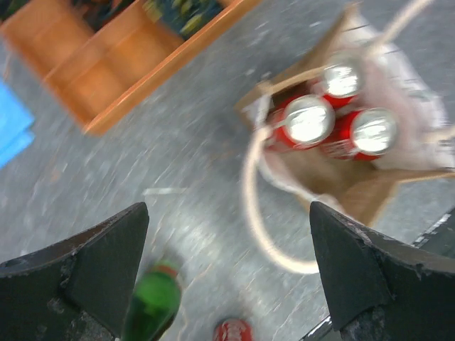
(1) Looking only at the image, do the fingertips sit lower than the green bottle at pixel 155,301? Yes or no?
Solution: No.
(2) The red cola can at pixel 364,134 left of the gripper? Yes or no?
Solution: No.
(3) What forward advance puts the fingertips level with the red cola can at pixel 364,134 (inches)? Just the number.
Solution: 5.8
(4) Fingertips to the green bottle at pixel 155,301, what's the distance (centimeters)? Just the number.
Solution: 23.1
